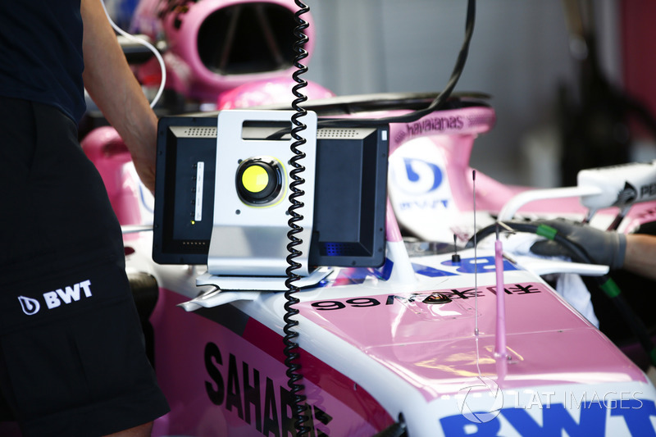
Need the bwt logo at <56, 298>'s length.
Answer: ~10 cm.
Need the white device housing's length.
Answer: ~28 cm.
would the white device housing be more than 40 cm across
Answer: No.
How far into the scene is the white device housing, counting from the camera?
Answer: ~178 cm.
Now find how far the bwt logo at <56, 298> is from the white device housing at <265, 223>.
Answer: ~41 cm.
